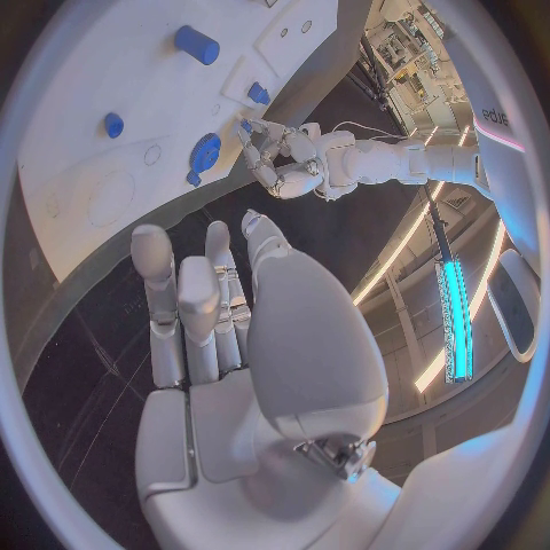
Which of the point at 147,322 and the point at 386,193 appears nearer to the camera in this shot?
the point at 147,322

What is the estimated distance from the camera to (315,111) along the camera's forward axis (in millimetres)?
528

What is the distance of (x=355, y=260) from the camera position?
1117 millimetres

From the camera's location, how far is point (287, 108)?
1.118ft

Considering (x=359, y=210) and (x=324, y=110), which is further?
(x=359, y=210)

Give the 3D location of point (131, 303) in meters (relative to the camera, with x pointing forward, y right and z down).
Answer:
(0.514, -0.612, 0.102)

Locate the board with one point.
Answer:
[103, 69]

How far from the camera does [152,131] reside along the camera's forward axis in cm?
10.8

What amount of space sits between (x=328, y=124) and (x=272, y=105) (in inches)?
17.53

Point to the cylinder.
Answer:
(196, 44)

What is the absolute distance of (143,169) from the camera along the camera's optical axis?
0.436 feet

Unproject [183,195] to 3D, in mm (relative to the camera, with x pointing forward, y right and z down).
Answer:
(265, -172, -127)

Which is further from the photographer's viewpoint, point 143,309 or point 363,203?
point 363,203

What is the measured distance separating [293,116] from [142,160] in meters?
0.518

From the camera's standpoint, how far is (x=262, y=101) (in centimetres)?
20.3

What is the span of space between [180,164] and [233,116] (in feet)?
0.365

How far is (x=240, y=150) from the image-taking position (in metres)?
0.336

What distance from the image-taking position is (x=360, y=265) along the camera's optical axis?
44.76 inches

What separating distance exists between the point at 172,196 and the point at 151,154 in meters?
0.106
